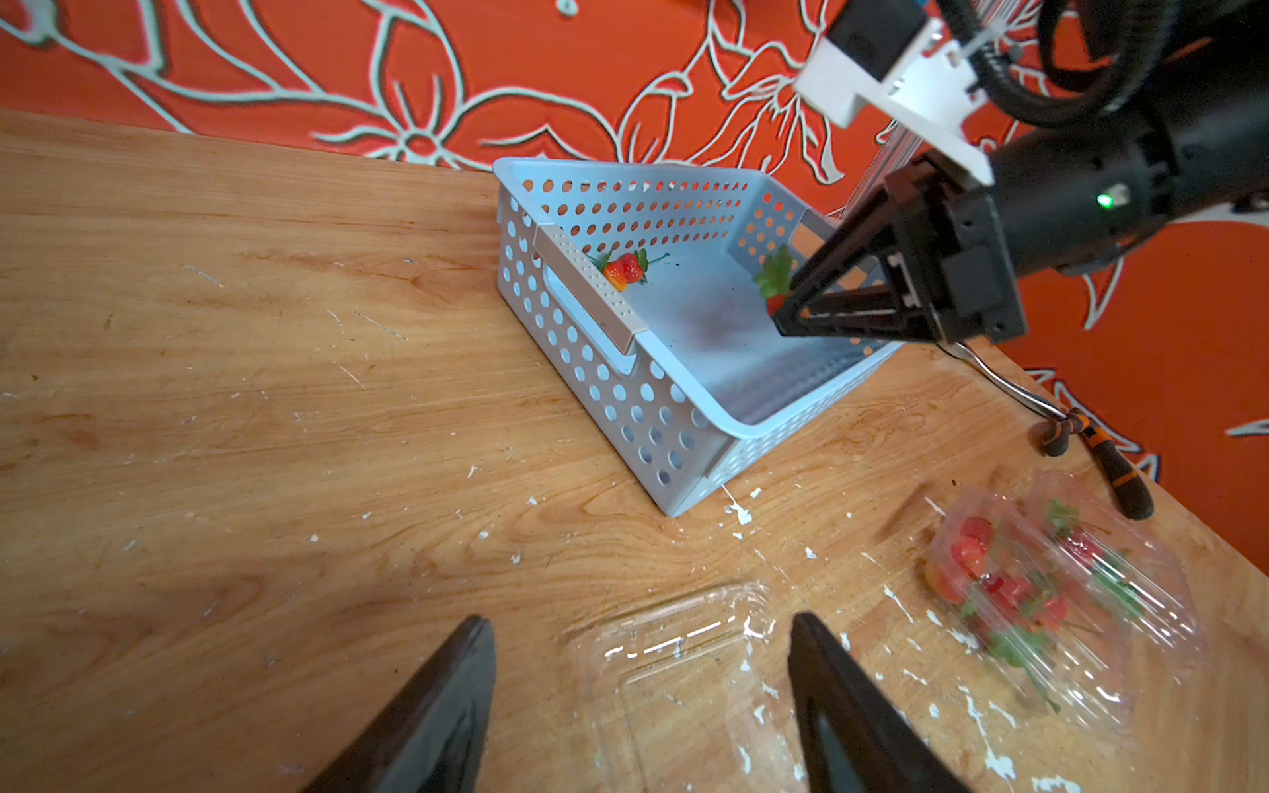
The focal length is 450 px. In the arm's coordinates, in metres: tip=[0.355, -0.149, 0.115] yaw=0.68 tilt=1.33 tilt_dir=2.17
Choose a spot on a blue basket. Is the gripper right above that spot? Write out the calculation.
Blue basket: pixel (681, 332)
Spot straight below the gripper: (550, 746)
Error right in the image ≈ 0.064 m
Error up in the image ≈ 0.252 m
Image right, in the arm's axes = (cos(yaw), sin(yaw)) = (cos(0.68), sin(0.68)) = (0.778, 0.629)
Image up, in the arm's axes = (-sin(yaw), cos(yaw)) = (-0.629, 0.778)
Move = error right × image right + error up × image up = 0.064 × (0.778, 0.629) + 0.252 × (-0.629, 0.778) = (-0.109, 0.236) m
New position = tip + move = (0.355, -0.149) + (-0.109, 0.236) = (0.246, 0.087) m
Distance to move = √((-0.109)² + 0.236²) = 0.260 m
Lined up (within 0.02 m)? 0.260 ≥ 0.02, so no
